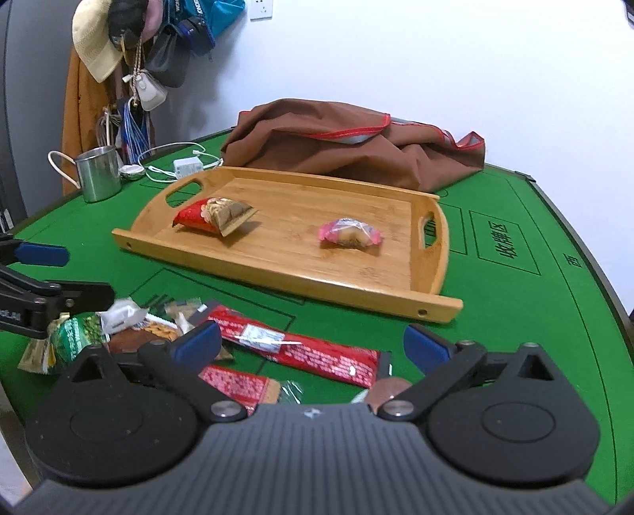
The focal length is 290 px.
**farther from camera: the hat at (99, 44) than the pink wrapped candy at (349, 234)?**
yes

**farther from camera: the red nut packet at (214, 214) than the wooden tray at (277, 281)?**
yes

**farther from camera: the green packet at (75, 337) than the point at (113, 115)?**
no

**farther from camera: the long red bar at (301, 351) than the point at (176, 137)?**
no

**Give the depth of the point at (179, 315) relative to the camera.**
roughly 21.2 centimeters

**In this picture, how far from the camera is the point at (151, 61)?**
roughly 62.1 centimeters

